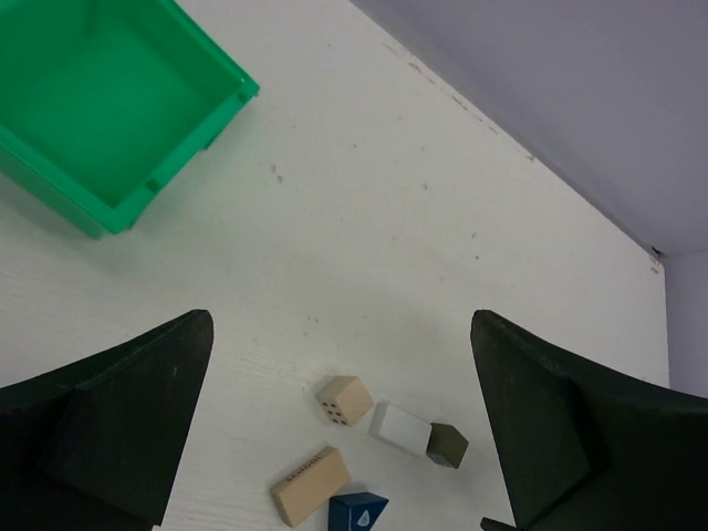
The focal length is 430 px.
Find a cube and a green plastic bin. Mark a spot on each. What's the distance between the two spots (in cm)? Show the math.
Cube: at (345, 401), depth: about 34.7 cm
Green plastic bin: at (116, 89), depth: about 31.5 cm
Offset across the image: about 29.3 cm
Depth offset = 34.7 - 31.5 = 3.2 cm
Total distance = sqrt(offset across the image^2 + depth offset^2) = sqrt(29.3^2 + 3.2^2) = 29.5 cm
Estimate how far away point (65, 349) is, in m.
0.269
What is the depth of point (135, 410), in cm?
9.9
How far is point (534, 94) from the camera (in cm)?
57.8
